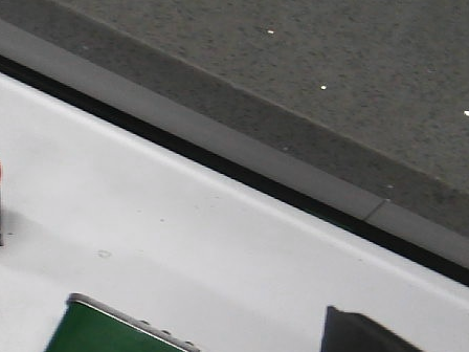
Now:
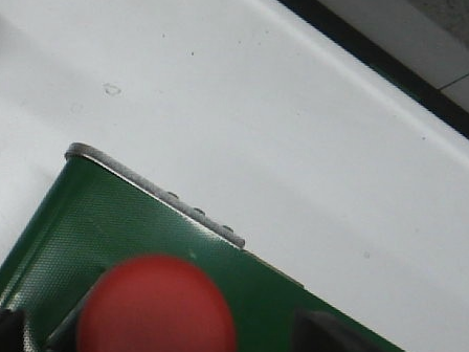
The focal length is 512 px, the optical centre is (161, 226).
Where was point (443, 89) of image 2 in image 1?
[366, 219]
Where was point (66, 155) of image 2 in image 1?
[66, 303]
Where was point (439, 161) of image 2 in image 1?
[376, 276]
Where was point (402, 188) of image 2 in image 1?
[348, 300]
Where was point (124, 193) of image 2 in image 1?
[107, 325]
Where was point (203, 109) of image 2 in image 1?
[175, 259]
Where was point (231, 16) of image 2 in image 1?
[190, 190]
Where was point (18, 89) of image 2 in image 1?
[36, 263]
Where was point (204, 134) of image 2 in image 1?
[178, 277]
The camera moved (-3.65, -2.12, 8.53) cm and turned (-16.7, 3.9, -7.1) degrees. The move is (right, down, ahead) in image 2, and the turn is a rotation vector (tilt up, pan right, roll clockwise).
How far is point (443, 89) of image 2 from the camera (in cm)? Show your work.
Same point in image 1: (366, 219)
Lens distortion: small
Without the rotation = (366, 219) rotated by (16.7, -3.9, 7.1) degrees = (342, 92)
Shift in x = 342 − 443 = -101 px
Pixels from centre = 342 − 161 = 181 px
Depth = (focal length × move right − pixels from centre × move ahead) ÷ shift = (512 × (-3.65) − 181 × 8.53) ÷ (-101) = (-1868.8 − 1543.93) ÷ (-101) = -3412.73 ÷ (-101) = 33.8 cm
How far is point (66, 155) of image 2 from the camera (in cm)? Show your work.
Same point in image 1: (66, 303)
Lens distortion: small
Without the rotation = (66, 303) rotated by (16.7, -3.9, 7.1) degrees = (29, 138)
Shift in x = 29 − 66 = -37 px
Pixels from centre = 29 − 161 = -132 px
Depth = (focal length × move right − pixels from centre × move ahead) ÷ shift = (512 × (-3.65) − (-132) × 8.53) ÷ (-37) = (-1868.8 − (-1125.96)) ÷ (-37) = -742.84 ÷ (-37) = 20.1 cm
